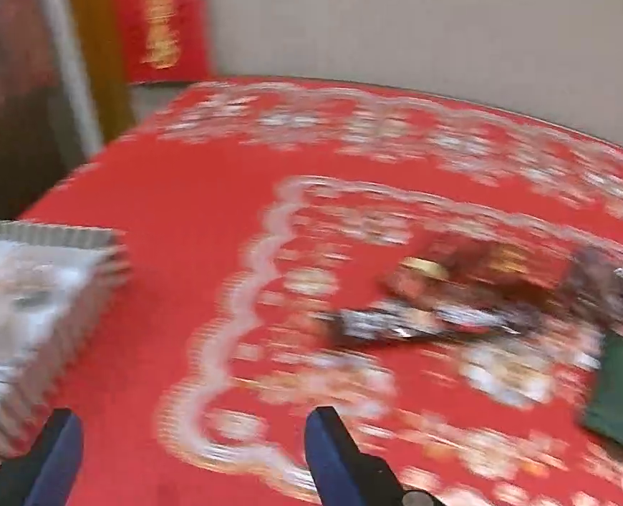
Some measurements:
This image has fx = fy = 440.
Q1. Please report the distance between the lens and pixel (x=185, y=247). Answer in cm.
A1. Roughly 31.2 centimeters.

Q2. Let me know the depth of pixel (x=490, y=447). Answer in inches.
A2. Roughly 7.9 inches.

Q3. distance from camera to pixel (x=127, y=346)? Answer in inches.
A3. Roughly 9.3 inches.

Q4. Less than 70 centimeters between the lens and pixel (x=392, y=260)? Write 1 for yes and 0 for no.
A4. 1

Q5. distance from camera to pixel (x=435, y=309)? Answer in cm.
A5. Roughly 26.2 centimeters.

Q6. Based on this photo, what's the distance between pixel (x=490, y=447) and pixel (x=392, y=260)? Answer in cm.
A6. Roughly 14.8 centimeters.

